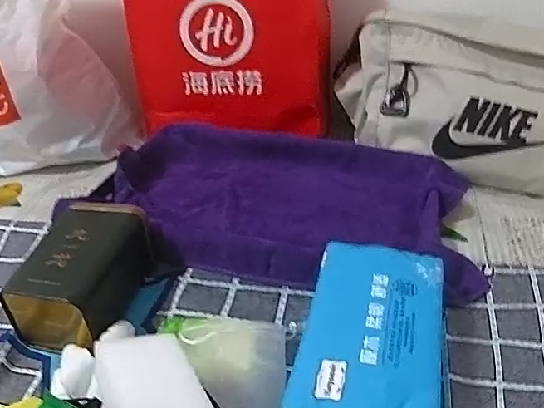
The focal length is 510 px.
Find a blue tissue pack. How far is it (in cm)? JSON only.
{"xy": [365, 364], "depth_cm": 28.5}
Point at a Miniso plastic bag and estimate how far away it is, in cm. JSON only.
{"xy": [14, 81], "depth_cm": 49.9}
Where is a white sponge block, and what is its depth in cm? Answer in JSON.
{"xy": [159, 405], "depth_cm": 25.7}
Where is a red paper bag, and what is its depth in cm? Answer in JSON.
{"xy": [226, 40], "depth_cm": 53.2}
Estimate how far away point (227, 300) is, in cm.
41.7
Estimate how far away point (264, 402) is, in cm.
31.0
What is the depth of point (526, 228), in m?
0.49
